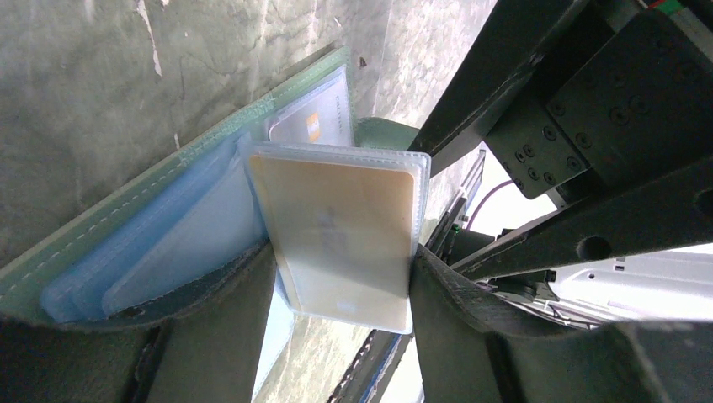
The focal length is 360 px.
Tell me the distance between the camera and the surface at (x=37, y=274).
approx. 0.080 m

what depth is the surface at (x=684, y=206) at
approx. 0.094 m

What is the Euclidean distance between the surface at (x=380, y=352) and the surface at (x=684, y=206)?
approx. 0.301 m

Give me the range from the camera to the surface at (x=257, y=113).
approx. 0.131 m

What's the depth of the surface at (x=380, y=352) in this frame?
approx. 0.350 m

